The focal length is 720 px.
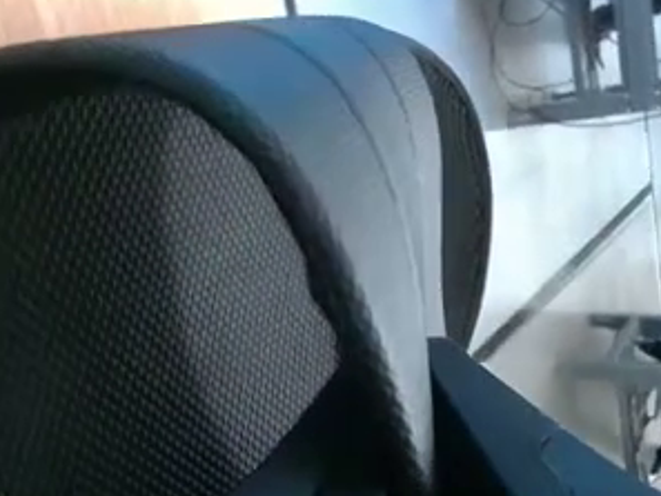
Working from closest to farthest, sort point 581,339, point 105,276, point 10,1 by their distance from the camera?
point 105,276
point 10,1
point 581,339

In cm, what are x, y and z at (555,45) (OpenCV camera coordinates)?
(87.4, -78.6, 278.1)

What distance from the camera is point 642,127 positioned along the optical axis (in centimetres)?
437.9

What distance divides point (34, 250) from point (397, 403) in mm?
66

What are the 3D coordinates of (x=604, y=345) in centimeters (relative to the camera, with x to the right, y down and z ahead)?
(135.5, 48.5, 353.4)

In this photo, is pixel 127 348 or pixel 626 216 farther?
pixel 626 216

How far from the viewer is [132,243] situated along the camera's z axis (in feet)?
0.382

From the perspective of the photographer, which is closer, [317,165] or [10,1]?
[317,165]

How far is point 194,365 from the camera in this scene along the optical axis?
4.82 inches

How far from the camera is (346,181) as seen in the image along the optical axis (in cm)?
7.9

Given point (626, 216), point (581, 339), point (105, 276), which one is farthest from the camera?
point (626, 216)

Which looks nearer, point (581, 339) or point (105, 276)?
point (105, 276)

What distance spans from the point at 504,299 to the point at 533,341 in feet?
1.202

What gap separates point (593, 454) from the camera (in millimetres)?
69

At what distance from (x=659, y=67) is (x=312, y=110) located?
285.7cm

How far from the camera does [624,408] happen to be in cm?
334.3

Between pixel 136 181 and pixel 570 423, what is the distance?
135.98 inches

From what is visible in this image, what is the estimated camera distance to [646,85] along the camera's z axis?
2.466 meters

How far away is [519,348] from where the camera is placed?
282.2cm

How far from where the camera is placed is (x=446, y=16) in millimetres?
2413

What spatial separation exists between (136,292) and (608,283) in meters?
3.913

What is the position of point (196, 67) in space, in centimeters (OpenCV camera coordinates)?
(-1.4, -1.8, 7.3)

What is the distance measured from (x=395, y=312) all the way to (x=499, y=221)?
266.3cm
